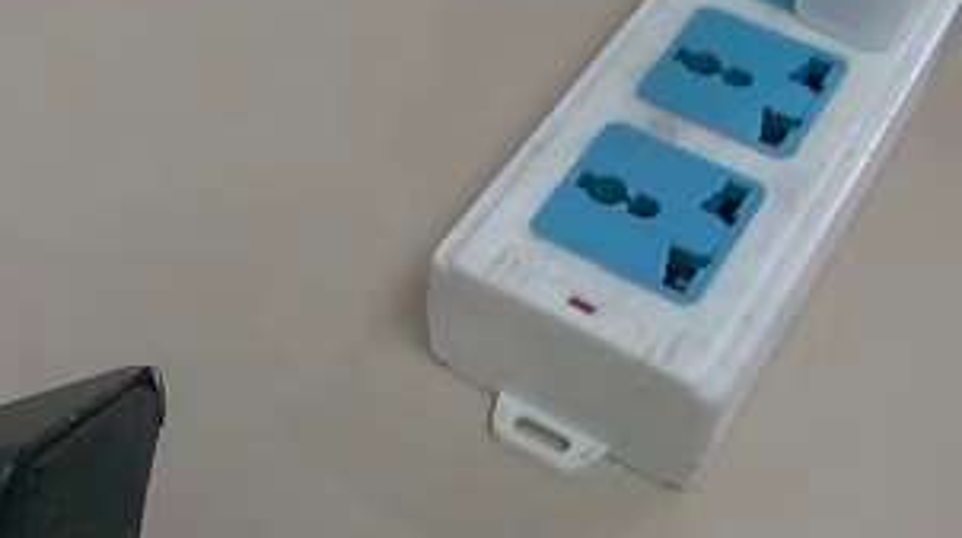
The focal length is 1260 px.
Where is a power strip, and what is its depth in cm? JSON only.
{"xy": [619, 291], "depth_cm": 22.1}
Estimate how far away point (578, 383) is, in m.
0.230
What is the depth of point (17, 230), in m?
0.271
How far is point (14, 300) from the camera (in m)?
0.260
